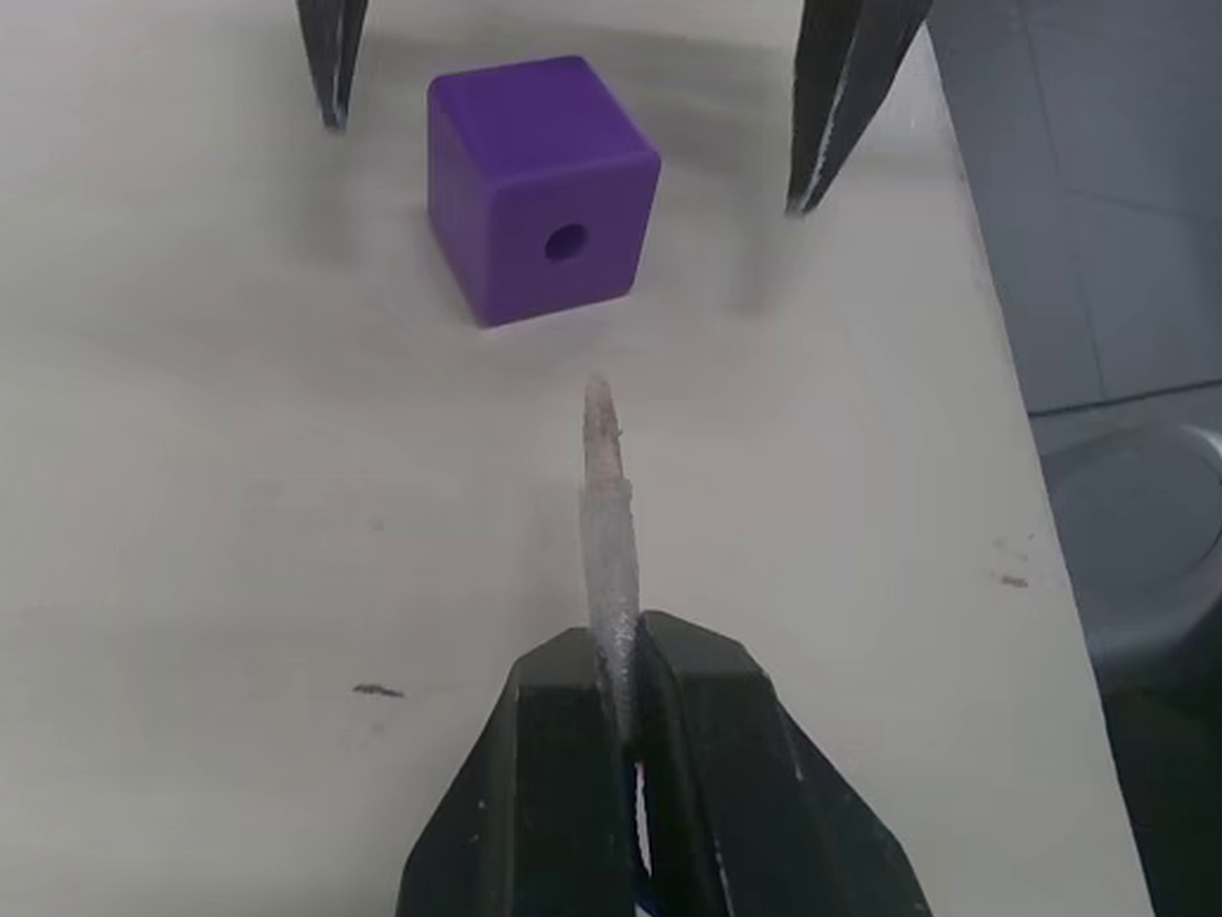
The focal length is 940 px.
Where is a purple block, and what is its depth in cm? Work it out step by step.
Pixel: (543, 167)
Opposite edges: (525, 65), (563, 306)
Span in pixels = √((563 - 525)² + (306 - 65)²) = 244 px
Real span ≈ 3.6 cm
Distance = focal length × real span / span in pixels = 940 × 3.6 / 244 = 13.9 cm
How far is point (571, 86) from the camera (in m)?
0.14
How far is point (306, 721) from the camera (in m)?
0.11
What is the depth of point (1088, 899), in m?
0.11
